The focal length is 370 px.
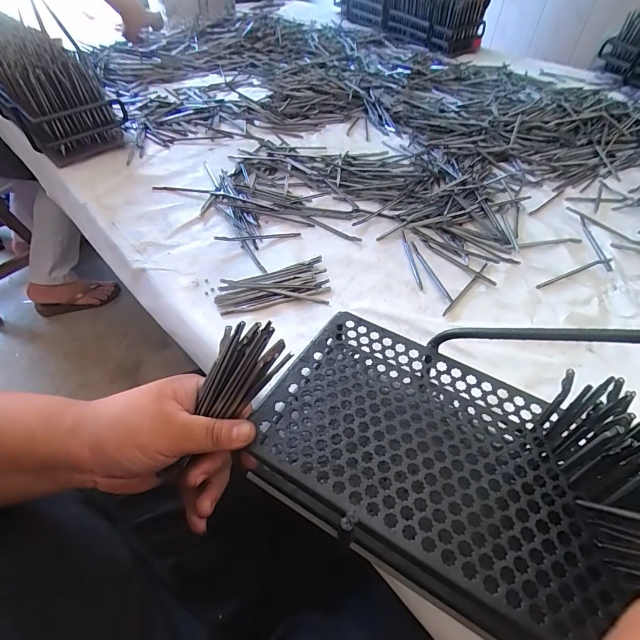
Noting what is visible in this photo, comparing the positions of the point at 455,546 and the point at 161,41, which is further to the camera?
the point at 161,41

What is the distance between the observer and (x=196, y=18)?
940mm

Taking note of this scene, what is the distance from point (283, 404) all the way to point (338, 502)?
0.255 ft

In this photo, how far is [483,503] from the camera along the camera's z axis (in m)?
0.230

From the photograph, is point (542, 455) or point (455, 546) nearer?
point (455, 546)

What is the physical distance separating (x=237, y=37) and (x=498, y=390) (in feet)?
3.847

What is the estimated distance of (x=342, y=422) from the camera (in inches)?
10.45

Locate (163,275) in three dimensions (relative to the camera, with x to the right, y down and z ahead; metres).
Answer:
(-0.204, -0.058, 0.484)

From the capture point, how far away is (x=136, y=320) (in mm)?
1079

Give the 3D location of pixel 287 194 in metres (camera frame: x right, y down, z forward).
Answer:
(-0.053, -0.206, 0.610)

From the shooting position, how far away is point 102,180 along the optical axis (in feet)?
2.074

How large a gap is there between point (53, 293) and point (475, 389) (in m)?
1.168

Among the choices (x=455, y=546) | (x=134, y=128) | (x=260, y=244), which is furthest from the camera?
(x=134, y=128)

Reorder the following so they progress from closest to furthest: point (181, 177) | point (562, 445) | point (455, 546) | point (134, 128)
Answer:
point (455, 546), point (562, 445), point (181, 177), point (134, 128)

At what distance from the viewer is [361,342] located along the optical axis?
31.5cm

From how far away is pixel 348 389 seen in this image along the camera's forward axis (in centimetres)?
28.4

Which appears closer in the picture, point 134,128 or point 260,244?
point 260,244

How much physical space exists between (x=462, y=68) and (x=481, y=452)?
3.594 ft

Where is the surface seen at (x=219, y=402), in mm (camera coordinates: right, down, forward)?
(-70, 58, 261)

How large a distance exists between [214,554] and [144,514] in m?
0.092

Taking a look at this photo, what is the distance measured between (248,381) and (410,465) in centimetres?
12.2

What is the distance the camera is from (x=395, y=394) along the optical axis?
281mm

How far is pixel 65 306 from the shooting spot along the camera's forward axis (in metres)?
1.071
